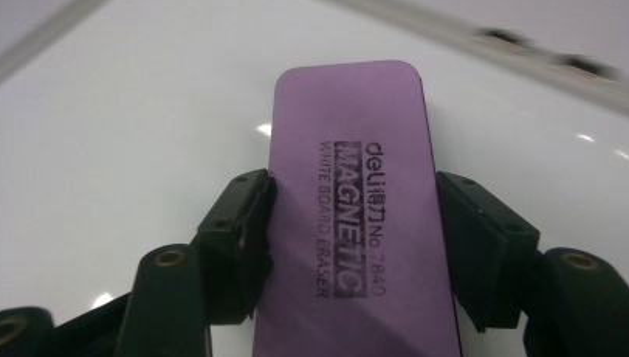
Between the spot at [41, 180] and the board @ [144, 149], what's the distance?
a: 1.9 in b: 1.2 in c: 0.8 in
a
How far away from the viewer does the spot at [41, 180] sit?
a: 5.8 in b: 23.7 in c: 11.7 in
a
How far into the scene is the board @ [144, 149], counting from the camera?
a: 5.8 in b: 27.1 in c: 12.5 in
a
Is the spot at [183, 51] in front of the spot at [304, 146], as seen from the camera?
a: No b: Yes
a
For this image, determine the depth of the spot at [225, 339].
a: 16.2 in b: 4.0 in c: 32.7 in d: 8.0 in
b
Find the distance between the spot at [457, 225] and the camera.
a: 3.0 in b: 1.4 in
a
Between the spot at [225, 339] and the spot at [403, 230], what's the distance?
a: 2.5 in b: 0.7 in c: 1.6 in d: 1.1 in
a
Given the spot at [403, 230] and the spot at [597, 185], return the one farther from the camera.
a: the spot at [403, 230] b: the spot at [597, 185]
b
